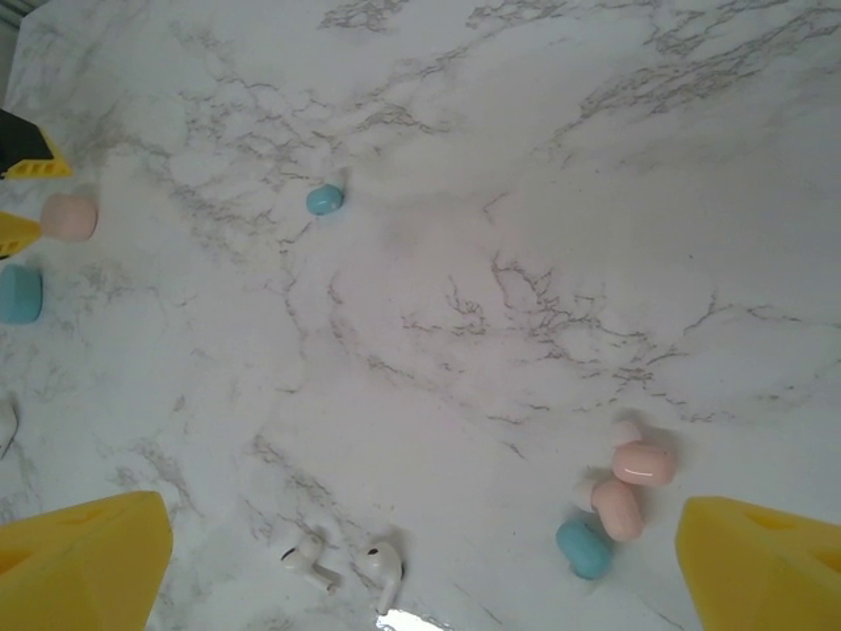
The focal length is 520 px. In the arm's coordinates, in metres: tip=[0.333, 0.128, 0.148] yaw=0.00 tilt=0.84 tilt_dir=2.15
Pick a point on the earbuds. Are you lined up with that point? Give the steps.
Earbuds: pixel (641, 462)
Where the gripper would land, going straight down: (603, 464)
Error right in the image ≈ 0.017 m
Error up in the image ≈ 0.002 m
Image right, in the arm's axes = (cos(yaw), sin(yaw)) = (cos(0.00), sin(0.00)) = (1.000, 0.000)
Image up, in the arm's axes = (-sin(yaw), cos(yaw)) = (0.000, 1.000)
Move = error right · image right + error up · image up = 0.017 · (1.000, 0.000) + 0.002 · (0.000, 1.000) = (0.017, 0.002) m
Target = tip + move = (0.333, 0.128) + (0.017, 0.002) = (0.350, 0.130) m
Length of the move = √(0.017² + 0.002²) = 0.017 m
Lined up (within 0.02 m)? 0.017 < 0.02, so yes
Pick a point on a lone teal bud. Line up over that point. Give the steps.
Lone teal bud: pixel (325, 200)
Where the gripper would land, going straight down: (603, 464)
Error right in the image ≈ -0.139 m
Error up in the image ≈ 0.142 m
Image right, in the arm's axes = (cos(yaw), sin(yaw)) = (cos(0.00), sin(0.00)) = (1.000, 0.000)
Image up, in the arm's axes = (-sin(yaw), cos(yaw)) = (0.000, 1.000)
Move = error right · image right + error up · image up = -0.139 · (1.000, 0.000) + 0.142 · (0.000, 1.000) = (-0.139, 0.142) m
Target = tip + move = (0.333, 0.128) + (-0.139, 0.142) = (0.194, 0.270) m
Length of the move = √((-0.139)² + 0.142²) = 0.199 m
Lined up to begin with (within 0.02 m)? 0.199 ≥ 0.02, so no
